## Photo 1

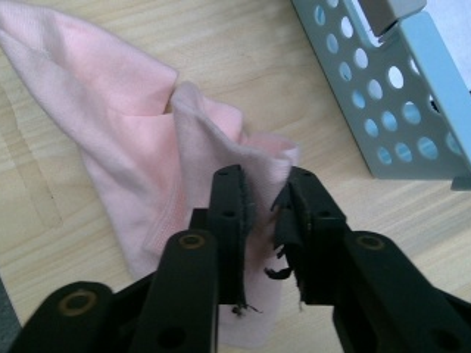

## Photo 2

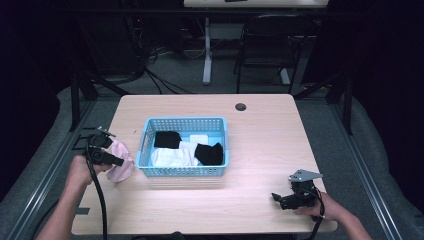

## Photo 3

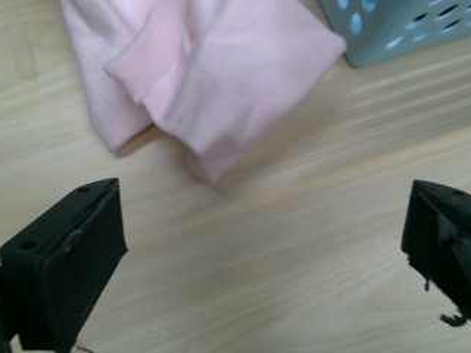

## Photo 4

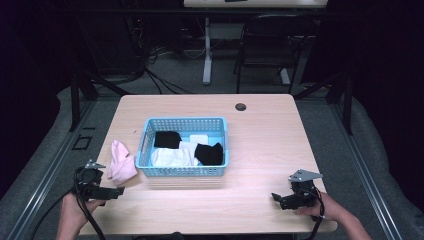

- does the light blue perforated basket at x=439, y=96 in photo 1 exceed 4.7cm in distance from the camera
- yes
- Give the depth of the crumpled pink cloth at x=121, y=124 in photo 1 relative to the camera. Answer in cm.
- Around 15.0cm.
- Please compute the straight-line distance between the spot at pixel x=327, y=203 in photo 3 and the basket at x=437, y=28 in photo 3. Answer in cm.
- Approximately 9.9cm.
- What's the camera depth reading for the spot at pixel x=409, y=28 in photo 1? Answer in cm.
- I'd estimate 9.4cm.
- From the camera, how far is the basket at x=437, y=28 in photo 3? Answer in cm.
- About 15.3cm.
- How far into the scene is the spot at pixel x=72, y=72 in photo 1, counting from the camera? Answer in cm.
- Its depth is about 14.3cm.
